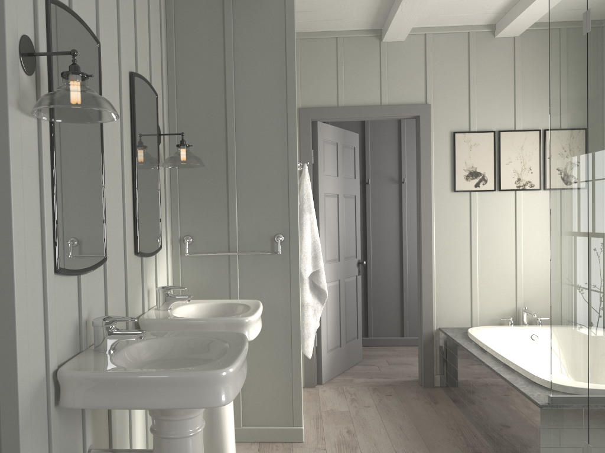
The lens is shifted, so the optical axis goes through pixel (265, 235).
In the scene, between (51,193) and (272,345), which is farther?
(272,345)

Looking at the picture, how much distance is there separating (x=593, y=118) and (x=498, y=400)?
163 cm

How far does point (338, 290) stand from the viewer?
14.5 ft

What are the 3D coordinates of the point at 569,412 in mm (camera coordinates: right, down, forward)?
(1295, 757, 2226)

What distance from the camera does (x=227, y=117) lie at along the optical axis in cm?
308

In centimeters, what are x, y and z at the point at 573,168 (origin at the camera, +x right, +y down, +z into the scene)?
(127, -27, 215)

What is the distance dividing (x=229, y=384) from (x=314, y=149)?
2.86m

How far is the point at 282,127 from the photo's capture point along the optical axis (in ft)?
10.1

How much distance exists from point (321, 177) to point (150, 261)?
1.92 meters

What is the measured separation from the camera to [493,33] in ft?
13.0

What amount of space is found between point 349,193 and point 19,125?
3.51m

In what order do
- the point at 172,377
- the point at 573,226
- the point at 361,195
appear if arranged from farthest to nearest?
the point at 361,195 → the point at 573,226 → the point at 172,377

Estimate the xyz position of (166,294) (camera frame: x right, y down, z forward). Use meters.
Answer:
(-0.49, 0.30, 2.58)

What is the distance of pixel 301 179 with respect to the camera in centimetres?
325

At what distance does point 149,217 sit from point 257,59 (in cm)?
118

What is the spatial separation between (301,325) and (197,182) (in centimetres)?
108

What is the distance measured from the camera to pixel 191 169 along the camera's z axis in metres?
3.11

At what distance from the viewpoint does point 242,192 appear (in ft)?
10.2

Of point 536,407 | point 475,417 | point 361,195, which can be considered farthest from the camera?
point 361,195

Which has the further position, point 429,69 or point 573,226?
point 429,69

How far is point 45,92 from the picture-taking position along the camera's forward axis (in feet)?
5.04

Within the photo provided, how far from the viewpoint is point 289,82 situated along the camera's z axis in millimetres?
3056
